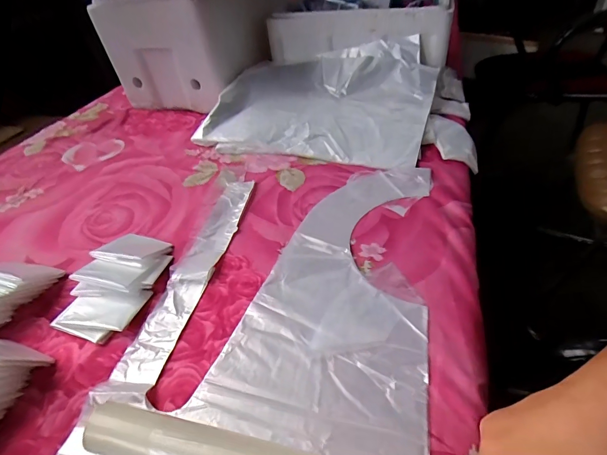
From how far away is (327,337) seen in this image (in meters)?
0.363

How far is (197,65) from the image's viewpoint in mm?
720

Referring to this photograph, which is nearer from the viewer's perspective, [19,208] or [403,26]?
[19,208]

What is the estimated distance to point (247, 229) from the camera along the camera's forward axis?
1.634ft

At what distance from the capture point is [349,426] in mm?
301

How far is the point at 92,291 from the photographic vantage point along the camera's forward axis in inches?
16.66

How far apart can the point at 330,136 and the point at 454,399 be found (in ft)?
1.482

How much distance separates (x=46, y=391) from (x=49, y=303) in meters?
0.124

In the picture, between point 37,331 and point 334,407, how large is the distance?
0.345m

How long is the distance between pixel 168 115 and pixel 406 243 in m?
0.616

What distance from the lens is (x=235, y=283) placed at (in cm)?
43.1

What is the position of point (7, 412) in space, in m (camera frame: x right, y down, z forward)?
(-0.283, 0.177, 0.337)

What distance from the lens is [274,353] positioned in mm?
358

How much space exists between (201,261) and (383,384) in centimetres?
26.6

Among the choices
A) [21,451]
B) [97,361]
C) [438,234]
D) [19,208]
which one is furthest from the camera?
[19,208]

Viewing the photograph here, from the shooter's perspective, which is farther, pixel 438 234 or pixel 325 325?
pixel 438 234

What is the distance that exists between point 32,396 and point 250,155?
1.468 feet

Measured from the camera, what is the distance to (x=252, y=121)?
2.214ft

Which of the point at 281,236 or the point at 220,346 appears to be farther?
the point at 281,236

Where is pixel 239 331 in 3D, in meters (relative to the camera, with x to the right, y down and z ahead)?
(-0.069, 0.112, 0.380)

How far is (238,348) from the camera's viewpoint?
1.197 ft

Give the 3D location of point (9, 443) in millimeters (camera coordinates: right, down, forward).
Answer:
(-262, 192, 314)

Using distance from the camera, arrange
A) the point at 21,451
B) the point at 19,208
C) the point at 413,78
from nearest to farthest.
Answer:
1. the point at 21,451
2. the point at 19,208
3. the point at 413,78
